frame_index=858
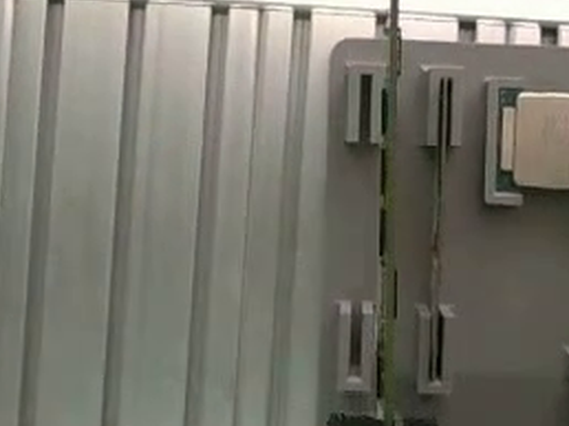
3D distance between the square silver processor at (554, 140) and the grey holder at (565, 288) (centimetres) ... 7.1
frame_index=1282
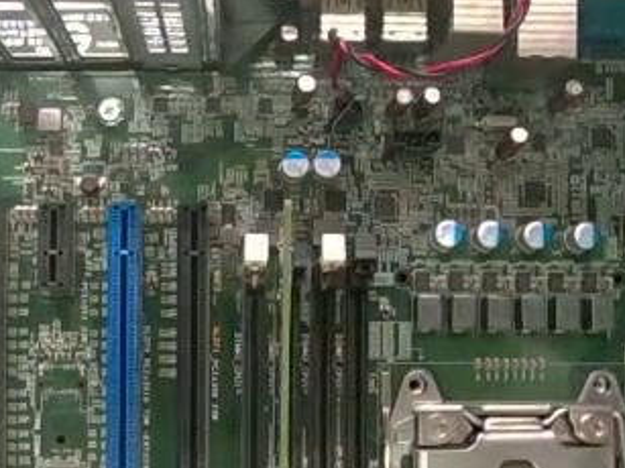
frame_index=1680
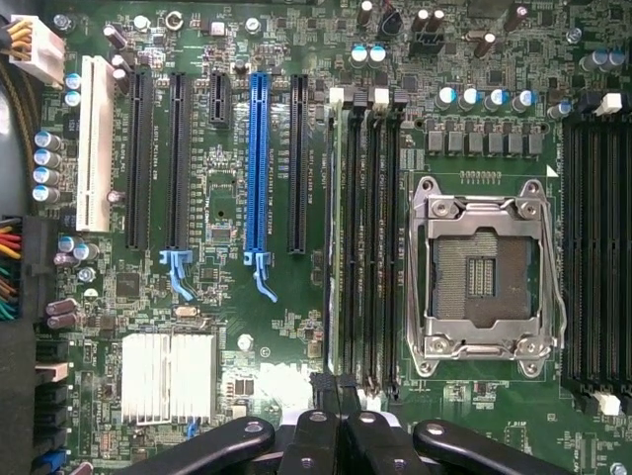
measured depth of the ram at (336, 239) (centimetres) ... 19.9
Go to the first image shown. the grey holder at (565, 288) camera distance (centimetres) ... 40.8
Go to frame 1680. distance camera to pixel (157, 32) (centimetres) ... 20.5
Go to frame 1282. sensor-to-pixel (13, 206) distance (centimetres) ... 23.9
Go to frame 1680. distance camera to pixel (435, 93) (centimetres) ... 20.5
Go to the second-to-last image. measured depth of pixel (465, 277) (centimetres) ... 25.0
